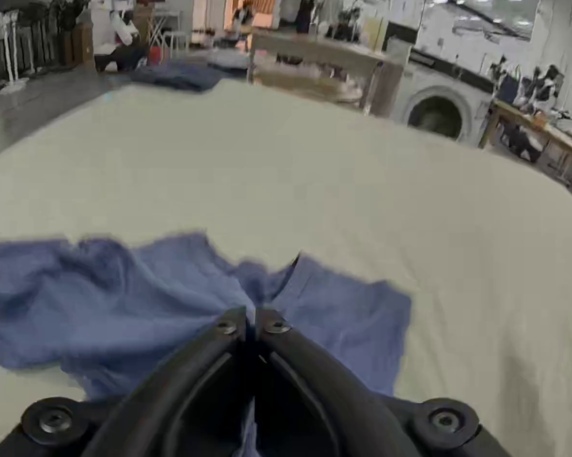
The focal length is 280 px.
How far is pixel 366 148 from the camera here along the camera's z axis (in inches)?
26.28

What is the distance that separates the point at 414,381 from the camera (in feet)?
0.884

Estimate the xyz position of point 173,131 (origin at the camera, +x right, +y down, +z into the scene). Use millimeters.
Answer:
(-235, -200, 519)

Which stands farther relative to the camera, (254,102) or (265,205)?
(254,102)

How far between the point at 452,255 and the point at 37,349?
582 mm

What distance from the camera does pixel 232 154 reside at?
1.649 ft

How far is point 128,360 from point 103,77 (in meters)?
3.663

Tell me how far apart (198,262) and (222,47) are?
370.9cm

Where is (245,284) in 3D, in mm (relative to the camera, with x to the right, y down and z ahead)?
(-44, 64, 307)

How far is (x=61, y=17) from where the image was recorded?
2.184 metres

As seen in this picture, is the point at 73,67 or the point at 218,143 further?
the point at 73,67

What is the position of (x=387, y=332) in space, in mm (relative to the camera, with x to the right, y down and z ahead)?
(122, 126, 307)

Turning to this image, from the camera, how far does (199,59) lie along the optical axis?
3.542 metres

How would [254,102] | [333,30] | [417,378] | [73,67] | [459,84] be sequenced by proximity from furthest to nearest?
[73,67] → [333,30] → [459,84] → [254,102] → [417,378]

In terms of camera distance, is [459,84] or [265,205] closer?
[265,205]

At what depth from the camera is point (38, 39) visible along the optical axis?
2.211 metres

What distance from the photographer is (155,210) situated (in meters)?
0.355

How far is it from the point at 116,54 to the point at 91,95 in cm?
80.0

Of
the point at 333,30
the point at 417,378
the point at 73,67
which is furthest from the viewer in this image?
the point at 73,67

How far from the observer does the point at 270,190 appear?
1.467 ft

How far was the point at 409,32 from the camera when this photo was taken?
18.837 feet

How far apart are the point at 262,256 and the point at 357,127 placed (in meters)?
0.600

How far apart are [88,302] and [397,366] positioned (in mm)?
336
